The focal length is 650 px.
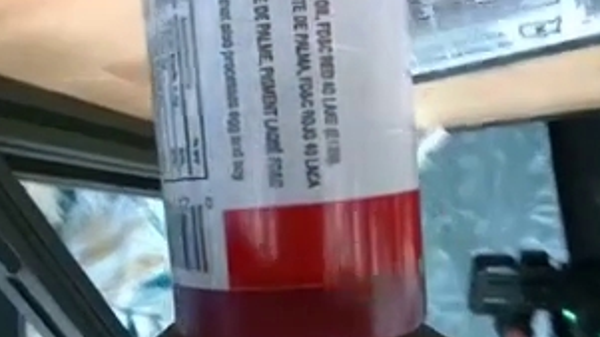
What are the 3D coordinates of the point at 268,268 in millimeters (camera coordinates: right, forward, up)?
(-4, 76, -12)

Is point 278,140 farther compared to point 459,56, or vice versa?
point 459,56

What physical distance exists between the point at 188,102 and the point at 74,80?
0.14m

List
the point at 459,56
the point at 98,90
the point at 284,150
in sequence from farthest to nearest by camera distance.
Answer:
the point at 98,90 → the point at 459,56 → the point at 284,150

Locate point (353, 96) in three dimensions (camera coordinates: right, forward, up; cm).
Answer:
(0.6, 7.8, 0.8)

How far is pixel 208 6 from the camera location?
0.08 m

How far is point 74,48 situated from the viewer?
0.18m

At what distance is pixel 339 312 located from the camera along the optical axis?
7.6cm

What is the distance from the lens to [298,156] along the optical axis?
7.6 cm

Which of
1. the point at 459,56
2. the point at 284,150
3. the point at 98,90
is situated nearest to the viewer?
the point at 284,150

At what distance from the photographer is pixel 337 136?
0.08 meters

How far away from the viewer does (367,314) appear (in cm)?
7.8

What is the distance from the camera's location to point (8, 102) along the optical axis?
8.55 inches

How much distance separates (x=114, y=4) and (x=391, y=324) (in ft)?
0.35

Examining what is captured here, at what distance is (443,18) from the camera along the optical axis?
4.52 inches

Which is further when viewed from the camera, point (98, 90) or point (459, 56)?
point (98, 90)

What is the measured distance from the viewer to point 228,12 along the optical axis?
0.08 m

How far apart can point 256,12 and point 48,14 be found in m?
0.10

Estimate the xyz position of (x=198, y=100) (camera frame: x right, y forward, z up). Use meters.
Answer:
(-0.012, 0.079, 0.008)

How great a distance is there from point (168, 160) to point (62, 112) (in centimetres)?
17.8

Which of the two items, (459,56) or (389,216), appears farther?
(459,56)
